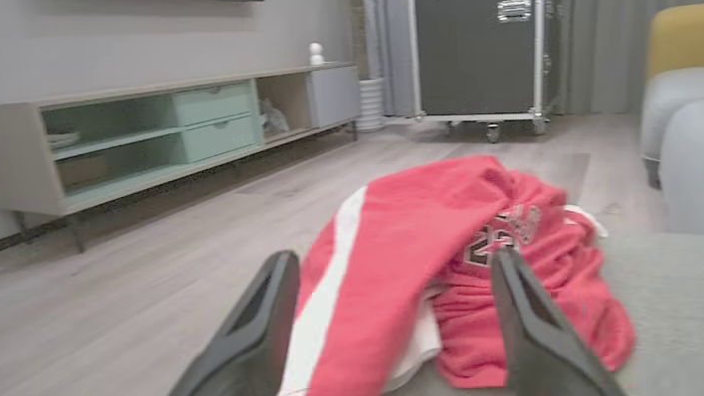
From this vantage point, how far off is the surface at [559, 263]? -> Approx. 12.9 in.
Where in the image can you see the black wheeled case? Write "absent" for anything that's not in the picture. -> [481, 5]
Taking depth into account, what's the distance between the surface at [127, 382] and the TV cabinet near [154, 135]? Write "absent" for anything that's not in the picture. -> Approx. 47.2 in.
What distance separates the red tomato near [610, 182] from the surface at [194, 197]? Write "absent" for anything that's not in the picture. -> absent
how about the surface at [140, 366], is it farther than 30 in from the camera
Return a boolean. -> True
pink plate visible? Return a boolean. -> False
